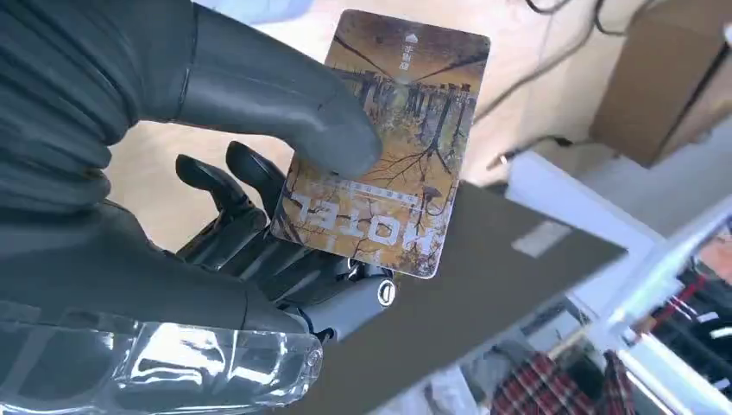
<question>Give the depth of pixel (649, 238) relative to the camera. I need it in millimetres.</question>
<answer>423 mm</answer>
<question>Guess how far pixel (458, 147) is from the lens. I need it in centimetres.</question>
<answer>12.0 cm</answer>
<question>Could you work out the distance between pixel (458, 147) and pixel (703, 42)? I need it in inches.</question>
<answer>20.4 in</answer>
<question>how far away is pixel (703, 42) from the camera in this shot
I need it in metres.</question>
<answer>0.437 m</answer>
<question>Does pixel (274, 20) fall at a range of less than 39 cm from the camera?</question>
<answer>yes</answer>
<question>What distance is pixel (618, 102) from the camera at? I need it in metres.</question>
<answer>0.566 m</answer>
